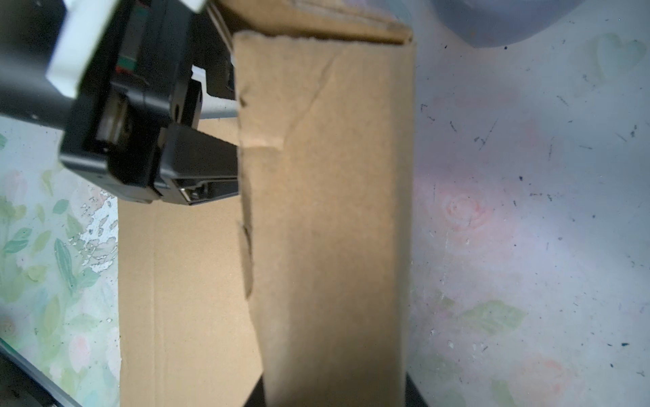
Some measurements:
[request] how about the cardboard at (326, 88), up or down from the tool axis in the gripper cam?
[reply] up
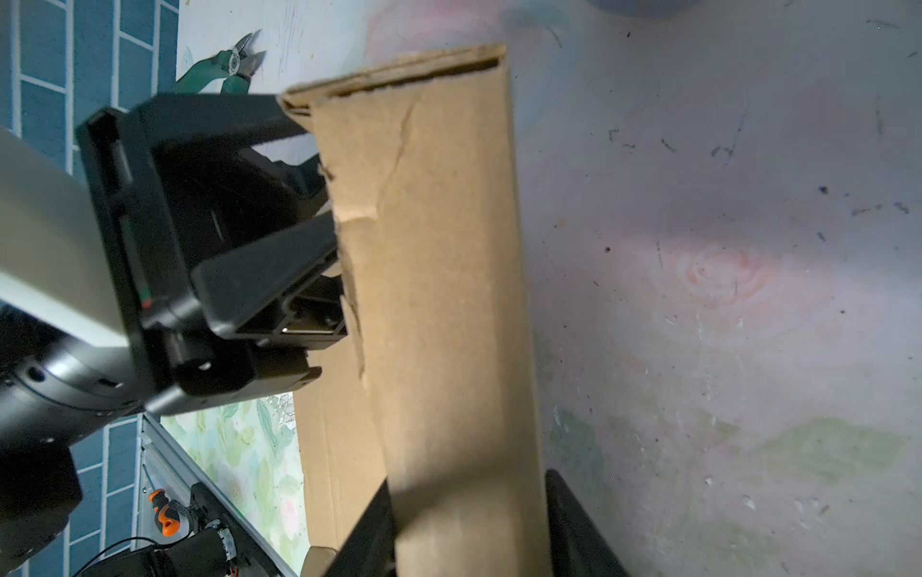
[request] how about the cardboard at (411, 125), up or down from the tool axis in the gripper cam?
[reply] up
